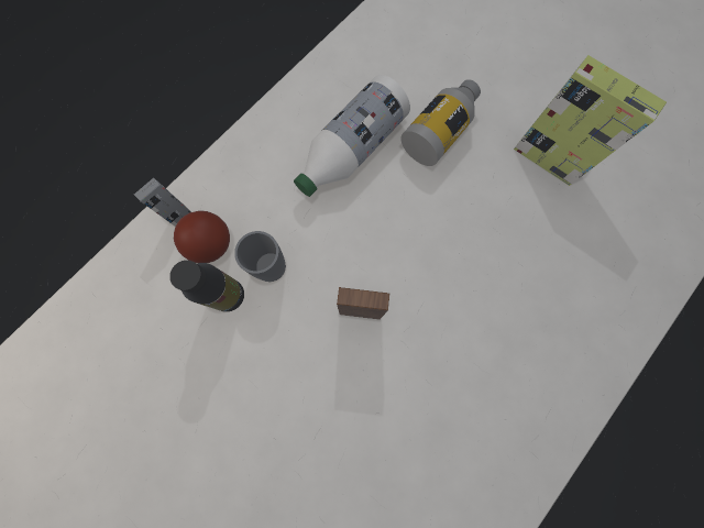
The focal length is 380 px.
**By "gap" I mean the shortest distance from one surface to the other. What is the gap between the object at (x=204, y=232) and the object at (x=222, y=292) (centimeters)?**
1.8 centimeters.

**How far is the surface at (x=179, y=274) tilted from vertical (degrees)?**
90 degrees.

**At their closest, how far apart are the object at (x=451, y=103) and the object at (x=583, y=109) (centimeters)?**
7.1 centimeters.

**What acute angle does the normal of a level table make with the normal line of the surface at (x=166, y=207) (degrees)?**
90 degrees.

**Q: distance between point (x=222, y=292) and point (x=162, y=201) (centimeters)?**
14.5 centimeters.

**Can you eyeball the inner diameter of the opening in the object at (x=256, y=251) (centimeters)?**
4.4 centimeters.

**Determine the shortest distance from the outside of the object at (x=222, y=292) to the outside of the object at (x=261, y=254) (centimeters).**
1.9 centimeters.

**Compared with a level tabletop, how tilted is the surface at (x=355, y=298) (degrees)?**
0 degrees.

